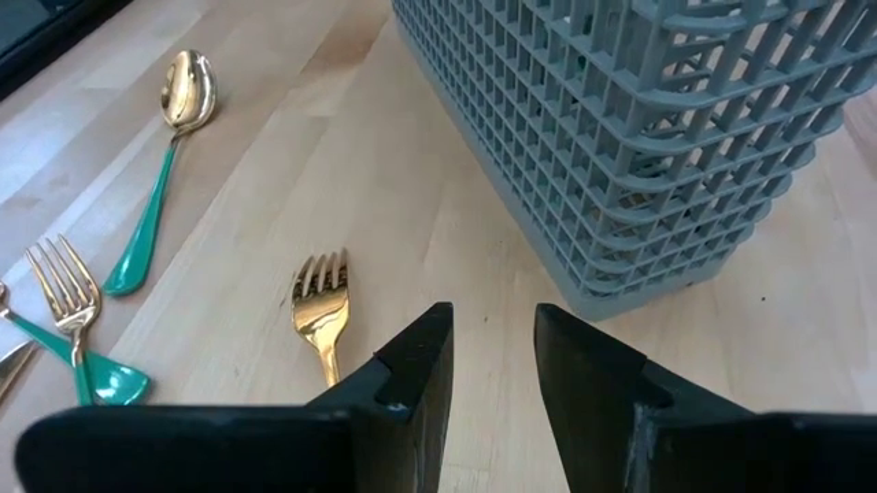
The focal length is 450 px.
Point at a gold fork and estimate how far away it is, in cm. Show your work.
Location: (321, 299)
Endpoints: (292, 317), (348, 317)
Span in pixels = 348 - 292 = 56 px
Real span ~ 2.6 cm
Distance = focal length * real span / span in pixels = 450 * 2.6 / 56 = 20.9 cm
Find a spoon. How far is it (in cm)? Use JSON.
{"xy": [189, 84], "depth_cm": 31.9}
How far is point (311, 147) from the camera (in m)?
0.300
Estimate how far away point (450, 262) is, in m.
0.235
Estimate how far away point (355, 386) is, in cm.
6.6
